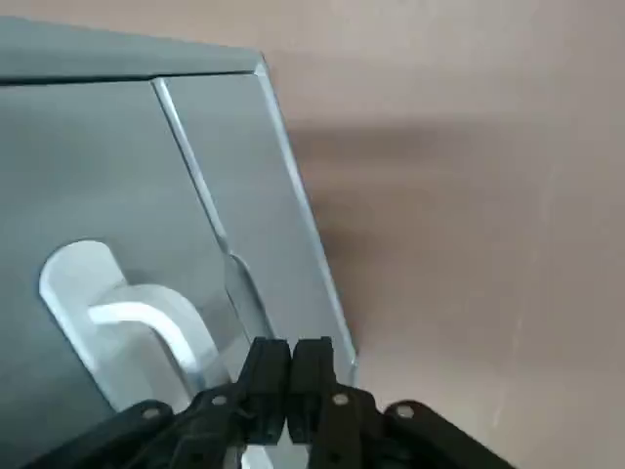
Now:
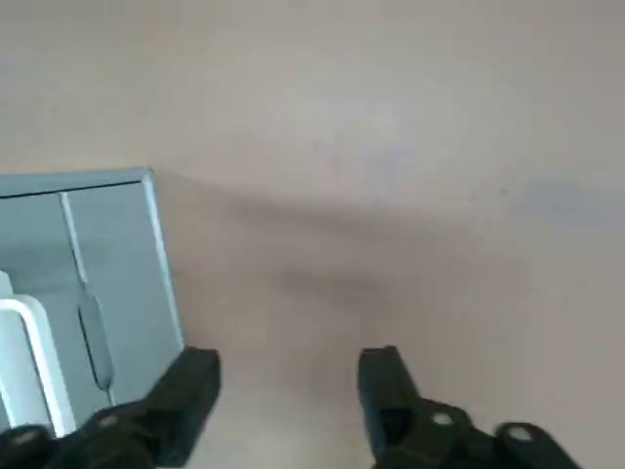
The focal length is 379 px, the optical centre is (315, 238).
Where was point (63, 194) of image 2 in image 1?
[161, 84]
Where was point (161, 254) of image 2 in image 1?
[297, 184]
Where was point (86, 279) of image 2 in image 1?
[223, 232]
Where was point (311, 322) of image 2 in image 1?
[533, 256]
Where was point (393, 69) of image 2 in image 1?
out of view
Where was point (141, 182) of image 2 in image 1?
[254, 74]
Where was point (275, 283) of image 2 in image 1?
[475, 204]
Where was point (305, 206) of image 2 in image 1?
[528, 66]
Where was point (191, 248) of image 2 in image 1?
[339, 169]
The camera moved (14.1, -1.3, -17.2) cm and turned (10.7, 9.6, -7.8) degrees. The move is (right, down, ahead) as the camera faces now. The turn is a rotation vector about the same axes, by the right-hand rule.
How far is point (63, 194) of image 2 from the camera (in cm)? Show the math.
Same point in image 1: (161, 84)
Lens distortion: small
Without the rotation = (161, 84) rotated by (-10.7, -9.6, 7.8) degrees = (113, 129)
Shift in y = 129 - 194 = -65 px
Pixels from centre = 129 - 238 = -109 px
Depth = (focal length · move down - pixels from centre · move ahead) / shift = (379 · (-1.3) - (-109) · (-17.2)) / (-65) = (-492.7 - 1874.8) / (-65) = -2367.5 / (-65) = 36.4 cm
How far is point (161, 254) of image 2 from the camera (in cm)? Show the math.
Same point in image 1: (297, 184)
Lens distortion: small
Without the rotation = (297, 184) rotated by (-10.7, -9.6, 7.8) degrees = (236, 248)
Shift in x = 236 - 161 = 75 px
Pixels from centre = 236 - 315 = -79 px
Depth = (focal length · move right - pixels from centre · move ahead) / shift = (379 · 14.1 - (-79) · (-17.2)) / 75 = (5343.9 - 1358.8) / 75 = 3985.1 / 75 = 53.1 cm
